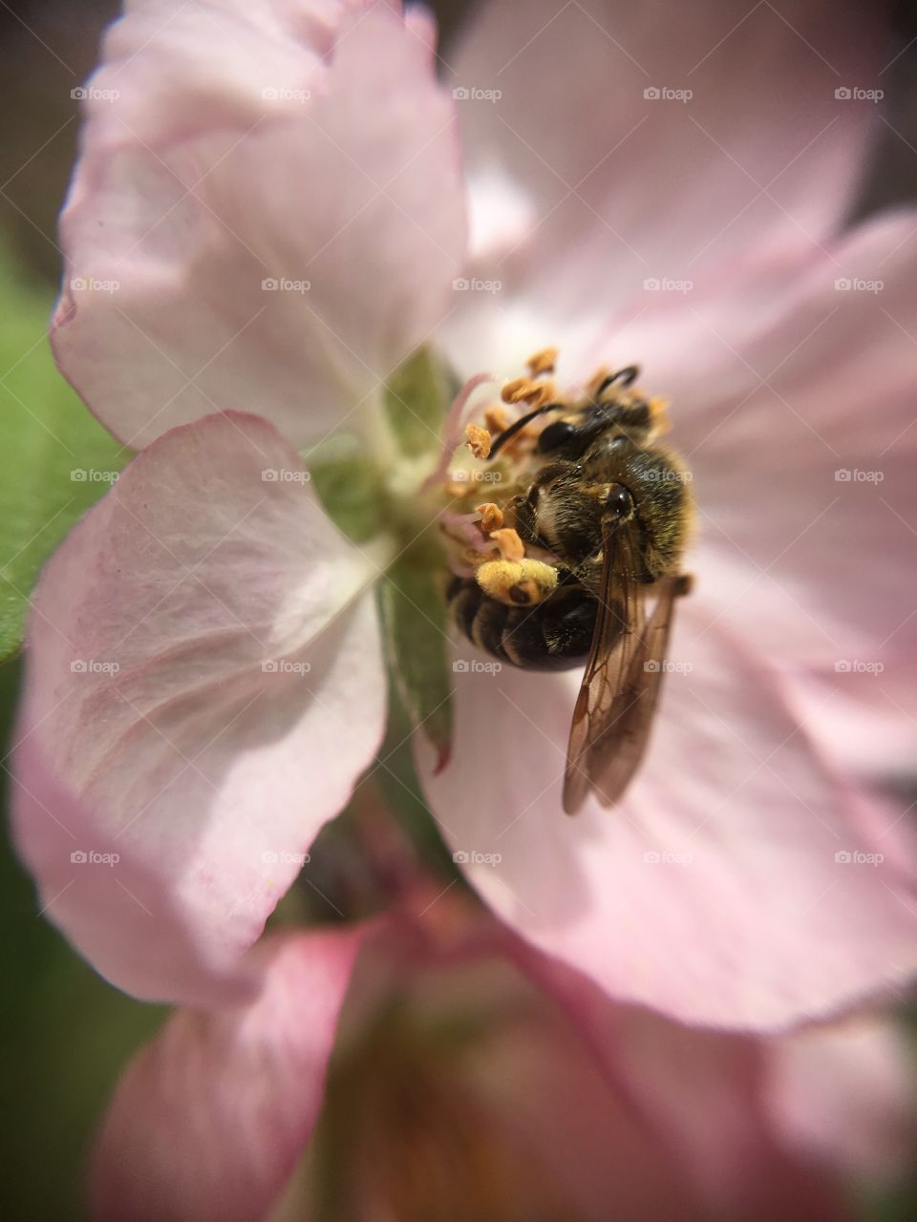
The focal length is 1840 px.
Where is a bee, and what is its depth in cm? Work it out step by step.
Position in the image: (594, 575)
Edge pixels: (572, 812), (602, 380)
Size in the image = √((602 − 572)² + (812 − 380)²) = 433 px
True size ≈ 1.3 cm
Distance = focal length × true size ÷ size in the image = 1840 × 1.3 ÷ 433 = 5.5 cm
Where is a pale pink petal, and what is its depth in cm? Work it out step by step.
Position in the image: (195, 709)
Edge pixels: (140, 993), (248, 420)
Size in the image = √((248 − 140)² + (993 − 420)²) = 583 px
True size ≈ 1.6 cm
Distance = focal length × true size ÷ size in the image = 1840 × 1.6 ÷ 583 = 5.0 cm
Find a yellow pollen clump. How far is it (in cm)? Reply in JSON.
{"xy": [518, 580], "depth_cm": 5.6}
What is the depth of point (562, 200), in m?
0.068
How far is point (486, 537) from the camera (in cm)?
6.0
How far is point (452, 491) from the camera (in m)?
0.063
